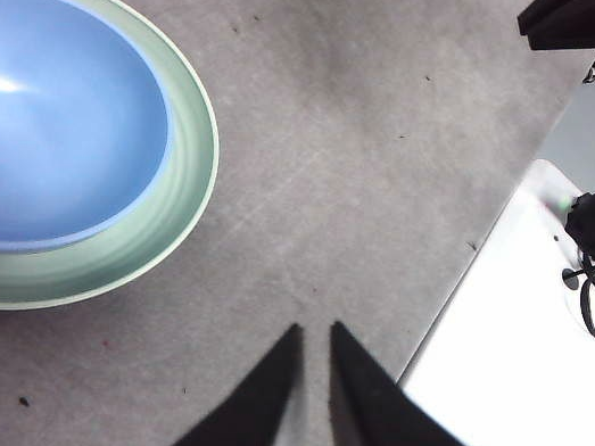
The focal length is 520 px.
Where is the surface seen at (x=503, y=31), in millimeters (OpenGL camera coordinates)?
(223, 208, -551)

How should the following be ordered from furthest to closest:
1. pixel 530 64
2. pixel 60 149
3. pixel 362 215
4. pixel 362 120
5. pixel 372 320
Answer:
pixel 530 64
pixel 362 120
pixel 362 215
pixel 372 320
pixel 60 149

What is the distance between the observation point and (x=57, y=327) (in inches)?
10.53

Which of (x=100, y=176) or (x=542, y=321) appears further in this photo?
(x=542, y=321)

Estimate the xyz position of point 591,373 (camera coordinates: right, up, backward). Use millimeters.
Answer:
(239, -123, -417)

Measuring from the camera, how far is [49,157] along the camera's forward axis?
276 mm

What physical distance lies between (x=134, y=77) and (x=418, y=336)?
24.5cm

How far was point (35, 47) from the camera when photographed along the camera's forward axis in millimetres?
273

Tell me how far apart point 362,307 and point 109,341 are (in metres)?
0.159

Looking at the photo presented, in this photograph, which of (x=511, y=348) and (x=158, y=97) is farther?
(x=511, y=348)

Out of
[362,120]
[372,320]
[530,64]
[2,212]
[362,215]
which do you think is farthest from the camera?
[530,64]

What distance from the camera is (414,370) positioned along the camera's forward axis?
0.347m

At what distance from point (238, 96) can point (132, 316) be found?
6.65 inches

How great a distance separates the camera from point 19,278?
9.30 inches

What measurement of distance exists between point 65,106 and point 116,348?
0.132 metres

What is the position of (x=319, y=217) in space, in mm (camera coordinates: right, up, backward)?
(15, 4, -360)

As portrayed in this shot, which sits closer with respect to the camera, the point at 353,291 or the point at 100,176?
the point at 100,176

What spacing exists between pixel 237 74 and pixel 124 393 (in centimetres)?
22.4

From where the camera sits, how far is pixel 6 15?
10.22 inches

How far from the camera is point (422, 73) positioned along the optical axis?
465 mm

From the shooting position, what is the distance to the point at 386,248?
1.232 feet

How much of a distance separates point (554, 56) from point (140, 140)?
19.89 inches

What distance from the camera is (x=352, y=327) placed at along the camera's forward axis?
0.340 metres
